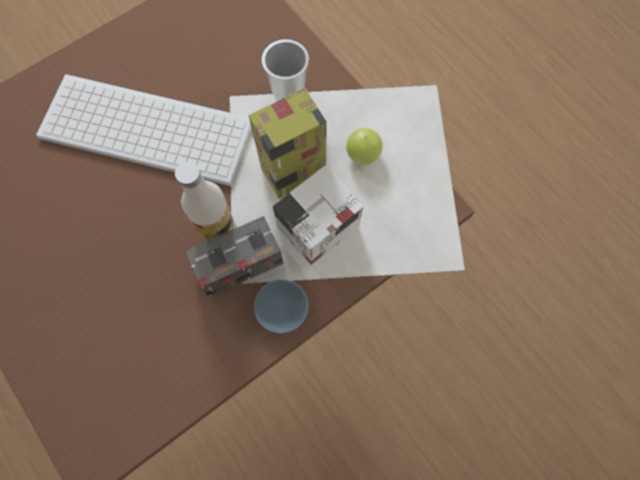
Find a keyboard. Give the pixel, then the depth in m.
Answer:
(145, 128), 0.944 m

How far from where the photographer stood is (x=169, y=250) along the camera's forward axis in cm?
89.3

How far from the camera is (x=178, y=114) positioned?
3.138ft

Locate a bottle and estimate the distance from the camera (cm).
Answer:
(203, 203), 73.7 cm

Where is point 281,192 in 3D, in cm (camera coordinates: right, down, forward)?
(-6.5, -8.0, 90.2)

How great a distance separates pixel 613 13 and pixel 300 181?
6.459ft

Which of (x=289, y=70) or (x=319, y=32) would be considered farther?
(x=319, y=32)

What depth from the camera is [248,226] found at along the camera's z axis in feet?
2.72

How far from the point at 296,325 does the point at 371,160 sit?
11.90 inches

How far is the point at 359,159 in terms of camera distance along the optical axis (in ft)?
2.96

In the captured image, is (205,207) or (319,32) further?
(319,32)

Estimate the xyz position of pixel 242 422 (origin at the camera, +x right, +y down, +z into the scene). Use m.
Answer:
(-0.246, 0.578, 1.705)

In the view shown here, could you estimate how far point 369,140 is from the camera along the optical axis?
0.89 m

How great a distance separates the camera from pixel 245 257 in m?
0.81

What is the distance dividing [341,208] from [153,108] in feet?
1.33

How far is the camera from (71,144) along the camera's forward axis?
0.94 meters

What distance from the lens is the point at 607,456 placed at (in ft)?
5.49

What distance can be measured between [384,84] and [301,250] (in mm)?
1411

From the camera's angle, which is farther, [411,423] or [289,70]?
[411,423]
